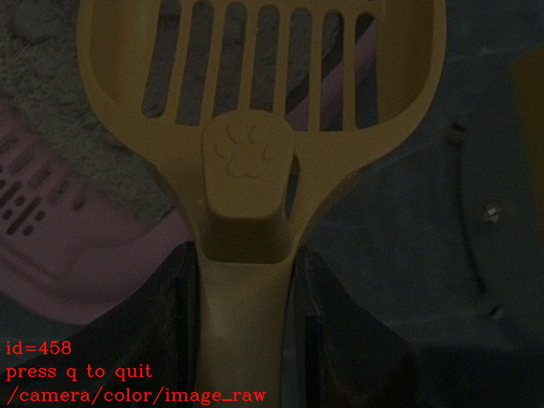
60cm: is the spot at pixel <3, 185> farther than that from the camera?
no
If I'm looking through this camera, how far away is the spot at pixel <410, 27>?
18.6cm
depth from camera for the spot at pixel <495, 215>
46.8cm
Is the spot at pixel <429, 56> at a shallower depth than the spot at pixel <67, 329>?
yes
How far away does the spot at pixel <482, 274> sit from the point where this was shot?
50.2cm
